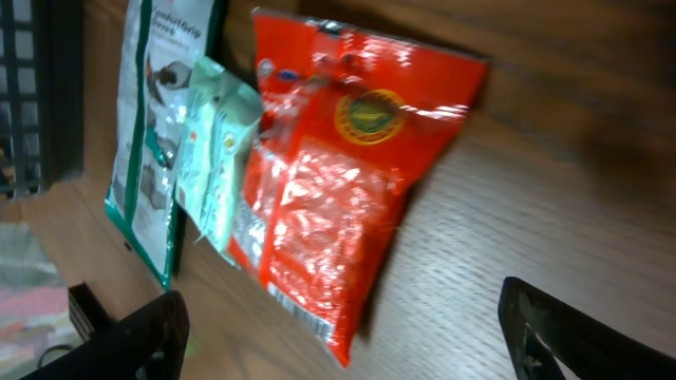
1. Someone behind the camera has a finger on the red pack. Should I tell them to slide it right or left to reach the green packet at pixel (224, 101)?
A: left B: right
A
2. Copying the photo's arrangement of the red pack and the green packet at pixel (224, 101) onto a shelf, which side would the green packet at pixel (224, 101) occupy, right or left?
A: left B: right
A
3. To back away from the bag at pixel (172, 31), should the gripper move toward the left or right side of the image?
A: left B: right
B
